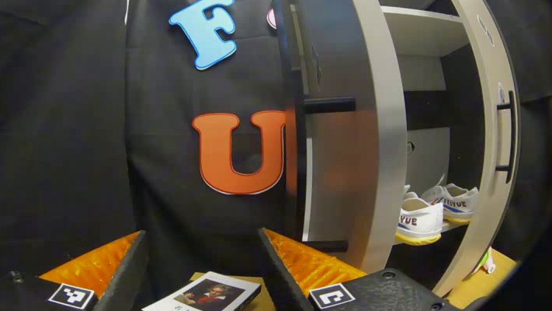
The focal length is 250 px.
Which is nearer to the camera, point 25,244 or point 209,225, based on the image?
point 25,244

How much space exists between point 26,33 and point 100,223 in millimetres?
647

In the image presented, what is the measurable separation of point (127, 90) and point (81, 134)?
271mm

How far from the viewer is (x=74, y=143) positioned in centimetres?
49.4

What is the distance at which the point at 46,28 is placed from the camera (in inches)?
13.77

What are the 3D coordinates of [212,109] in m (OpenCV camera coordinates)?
(-0.205, -0.170, 0.773)

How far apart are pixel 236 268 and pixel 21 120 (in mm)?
825

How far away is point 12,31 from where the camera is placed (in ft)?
0.814

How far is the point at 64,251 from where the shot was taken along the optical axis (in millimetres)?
435

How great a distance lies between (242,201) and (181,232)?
0.244 m

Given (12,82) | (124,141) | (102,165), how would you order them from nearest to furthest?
(12,82), (102,165), (124,141)

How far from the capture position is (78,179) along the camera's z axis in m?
0.507

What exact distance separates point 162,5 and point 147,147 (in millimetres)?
634

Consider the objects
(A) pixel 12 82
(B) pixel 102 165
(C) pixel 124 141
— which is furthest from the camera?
(C) pixel 124 141

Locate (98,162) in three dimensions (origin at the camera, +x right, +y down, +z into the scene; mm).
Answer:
(-496, 36, 577)

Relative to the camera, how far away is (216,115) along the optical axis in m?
0.760

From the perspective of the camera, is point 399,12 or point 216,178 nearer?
point 399,12

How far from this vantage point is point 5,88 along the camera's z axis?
279 millimetres

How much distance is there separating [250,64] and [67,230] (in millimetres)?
809

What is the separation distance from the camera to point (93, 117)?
0.553 metres

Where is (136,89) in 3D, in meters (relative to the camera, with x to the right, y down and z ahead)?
(-0.461, -0.250, 0.705)

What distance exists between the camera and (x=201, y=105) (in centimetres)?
76.9

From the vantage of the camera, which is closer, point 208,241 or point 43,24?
point 43,24
